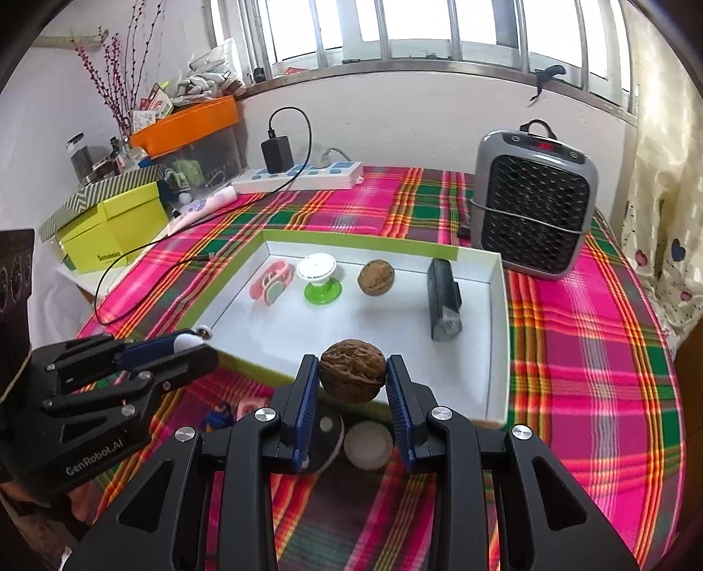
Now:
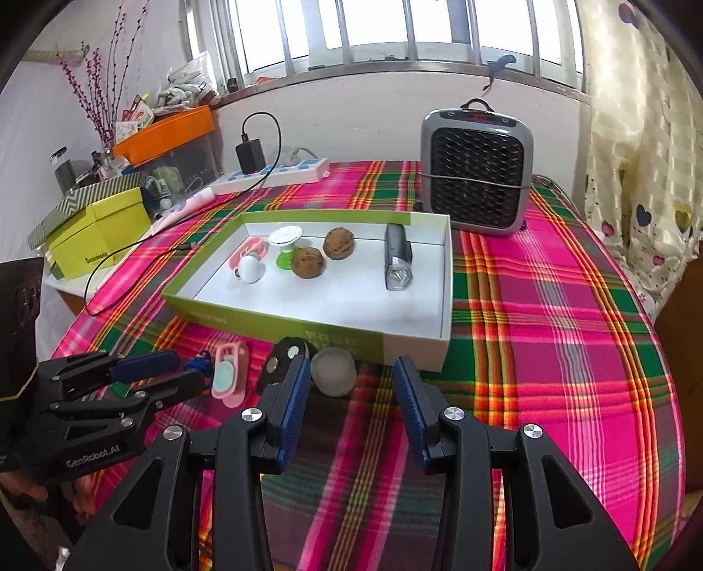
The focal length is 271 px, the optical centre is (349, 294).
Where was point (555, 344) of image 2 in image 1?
[591, 416]
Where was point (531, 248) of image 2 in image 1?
[577, 295]
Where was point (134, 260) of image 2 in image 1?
[148, 263]
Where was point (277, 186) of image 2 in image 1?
[306, 190]
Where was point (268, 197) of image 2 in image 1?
[295, 203]
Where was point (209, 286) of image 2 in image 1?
[228, 315]
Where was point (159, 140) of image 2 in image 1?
[178, 132]
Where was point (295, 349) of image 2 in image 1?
[328, 421]
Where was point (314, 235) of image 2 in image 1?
[347, 260]
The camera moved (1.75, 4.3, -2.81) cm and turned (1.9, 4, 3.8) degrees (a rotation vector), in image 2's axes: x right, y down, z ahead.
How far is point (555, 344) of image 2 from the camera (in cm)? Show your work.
In image 1: (591, 416)
Lens distortion: too large to triangulate
Estimated depth ≈ 15.8 cm
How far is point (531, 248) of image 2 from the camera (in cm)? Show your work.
In image 1: (577, 295)
Lens distortion: too large to triangulate
Estimated depth ≈ 24.5 cm
